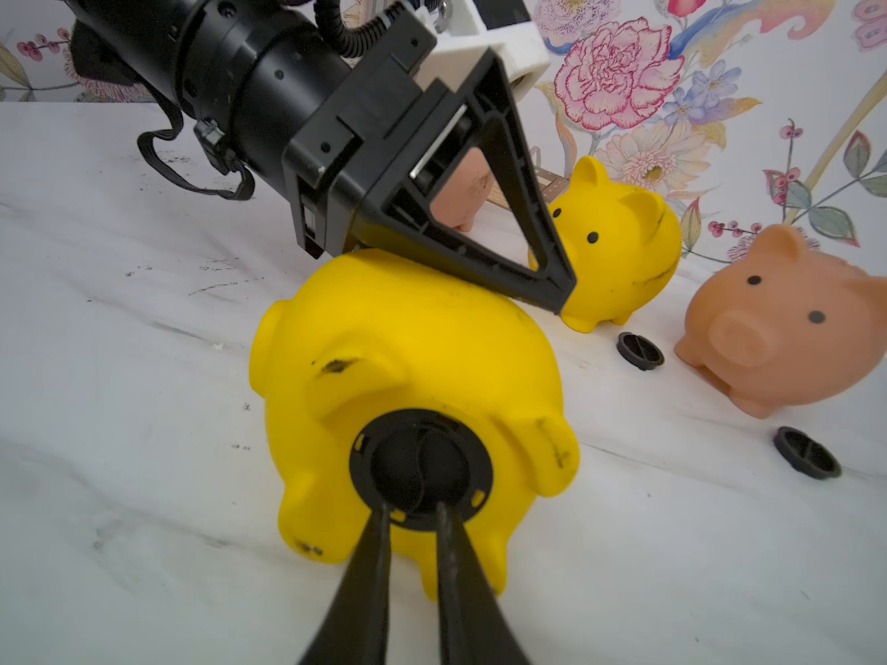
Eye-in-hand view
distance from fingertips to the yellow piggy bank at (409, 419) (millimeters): 26
